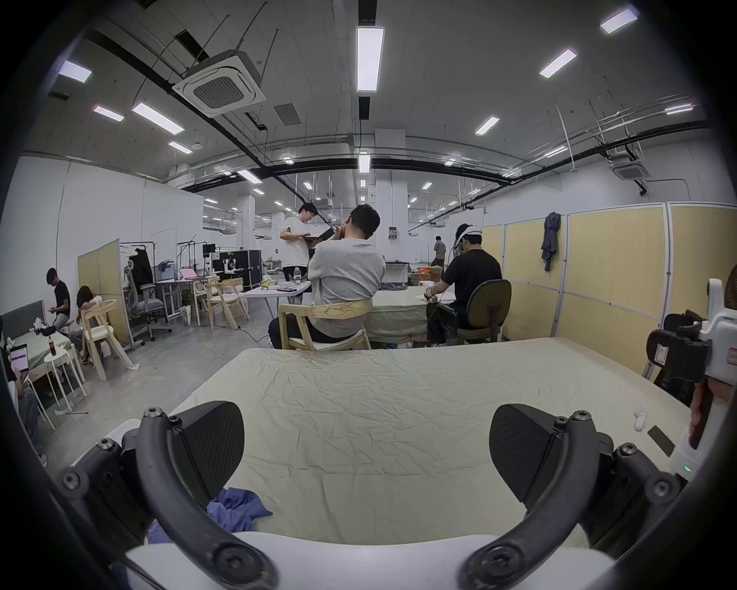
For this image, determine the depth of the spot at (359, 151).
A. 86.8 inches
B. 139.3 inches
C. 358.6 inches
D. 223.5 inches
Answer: D
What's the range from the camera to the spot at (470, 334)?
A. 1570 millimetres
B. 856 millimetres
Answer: A
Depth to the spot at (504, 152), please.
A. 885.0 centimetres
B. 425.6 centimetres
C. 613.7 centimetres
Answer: C
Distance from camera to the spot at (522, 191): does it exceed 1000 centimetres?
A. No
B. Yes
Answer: A
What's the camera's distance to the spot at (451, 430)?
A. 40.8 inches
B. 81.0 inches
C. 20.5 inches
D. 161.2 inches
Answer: C
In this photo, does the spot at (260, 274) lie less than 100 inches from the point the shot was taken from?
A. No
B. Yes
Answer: A
